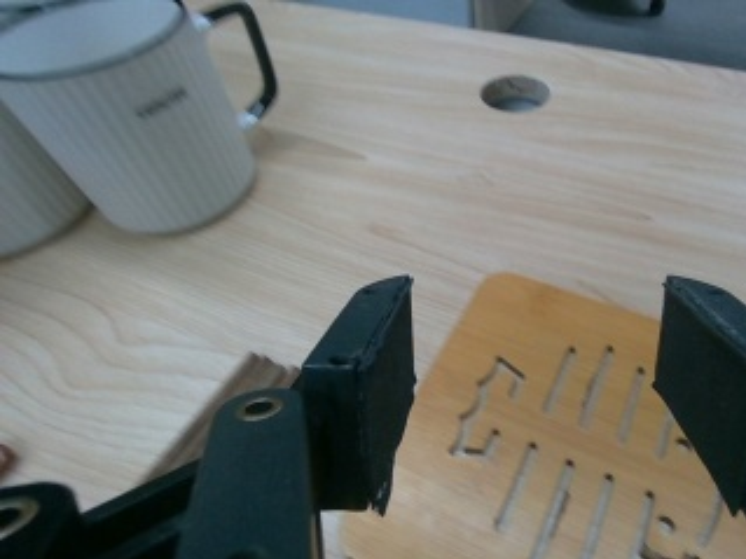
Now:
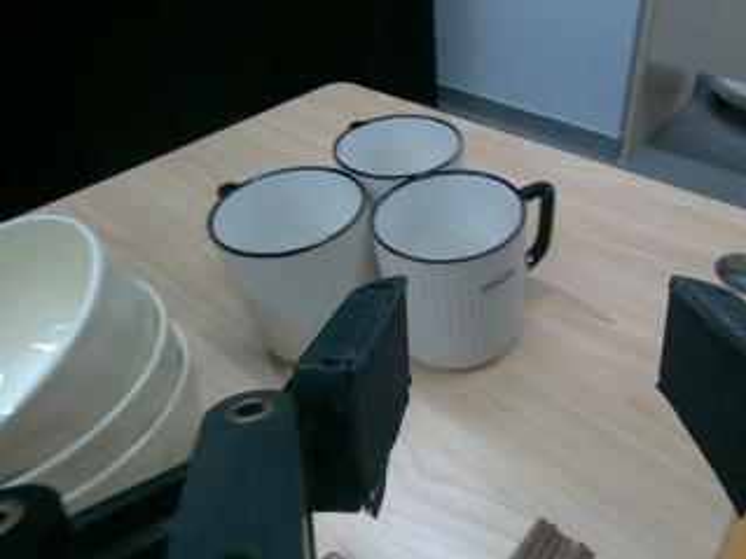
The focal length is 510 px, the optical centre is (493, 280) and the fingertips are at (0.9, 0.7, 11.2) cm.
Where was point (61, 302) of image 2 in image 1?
out of view
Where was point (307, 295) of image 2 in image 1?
out of view
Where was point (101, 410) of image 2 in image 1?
out of view
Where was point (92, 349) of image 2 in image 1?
out of view
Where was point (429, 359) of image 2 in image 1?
[131, 222]
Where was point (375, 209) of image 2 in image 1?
out of view
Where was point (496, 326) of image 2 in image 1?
[199, 171]
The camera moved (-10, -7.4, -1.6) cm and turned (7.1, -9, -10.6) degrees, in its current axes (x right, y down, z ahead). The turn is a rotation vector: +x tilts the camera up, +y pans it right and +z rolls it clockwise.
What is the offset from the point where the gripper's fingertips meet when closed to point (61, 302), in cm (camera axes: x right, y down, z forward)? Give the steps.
Same point in image 1: out of view, so can't triangulate
Estimated depth ≈ 25.4 cm
Right of the camera ≈ -21.8 cm
Down from the camera ≈ 1.1 cm
Offset = (right, down, depth) - fingertips = (-21.8, 1.1, 25.4) - (0.9, 0.7, 11.2) = (-22.7, 0.4, 14.2) cm
Between the fingers? no
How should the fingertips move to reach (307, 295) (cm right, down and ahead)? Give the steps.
Same point in image 1: out of view, so can't triangulate
Estimated depth ≈ 27.9 cm
Right of the camera = (x - centre x) · depth / focal length = (307 - 493) · 27.9 / 510 = -10.2 cm
Down from the camera = (y - centre y) · depth / focal length = (295 - 280) · 27.9 / 510 = 0.8 cm
Offset = (right, down, depth) - fingertips = (-10.2, 0.8, 27.9) - (0.9, 0.7, 11.2) = (-11.1, 0.1, 16.7) cm
Between the fingers? no
